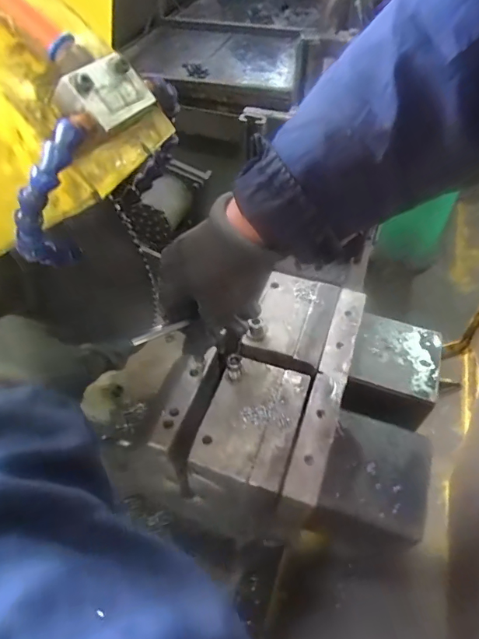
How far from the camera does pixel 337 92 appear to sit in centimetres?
28.3

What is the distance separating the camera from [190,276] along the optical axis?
355mm

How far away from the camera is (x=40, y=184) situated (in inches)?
9.44

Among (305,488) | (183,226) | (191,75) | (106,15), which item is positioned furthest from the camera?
(191,75)

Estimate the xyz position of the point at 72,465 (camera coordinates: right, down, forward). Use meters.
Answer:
(-0.076, 0.067, 0.197)

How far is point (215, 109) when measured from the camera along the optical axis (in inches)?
59.88

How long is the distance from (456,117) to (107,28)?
26.85 inches

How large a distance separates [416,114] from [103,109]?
192 millimetres

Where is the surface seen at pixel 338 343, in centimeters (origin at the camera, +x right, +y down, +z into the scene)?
(9.8, 2.4, 43.1)

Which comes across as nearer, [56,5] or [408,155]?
[408,155]

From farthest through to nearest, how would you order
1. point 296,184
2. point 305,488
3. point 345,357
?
point 345,357
point 305,488
point 296,184

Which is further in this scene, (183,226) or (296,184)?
(183,226)

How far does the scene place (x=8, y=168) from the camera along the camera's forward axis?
0.276 m

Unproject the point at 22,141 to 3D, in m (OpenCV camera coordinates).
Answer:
(-0.127, -0.104, 0.252)

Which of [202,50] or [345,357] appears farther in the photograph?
[202,50]

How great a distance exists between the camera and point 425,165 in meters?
0.305

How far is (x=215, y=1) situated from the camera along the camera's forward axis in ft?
6.849

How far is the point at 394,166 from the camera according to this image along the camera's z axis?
30.1 cm

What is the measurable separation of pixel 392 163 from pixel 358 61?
6.8 cm

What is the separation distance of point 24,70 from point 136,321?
267 mm

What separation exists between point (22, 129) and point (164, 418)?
24.7cm

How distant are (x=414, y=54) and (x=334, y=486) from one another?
31.4cm

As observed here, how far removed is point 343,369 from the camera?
0.414m
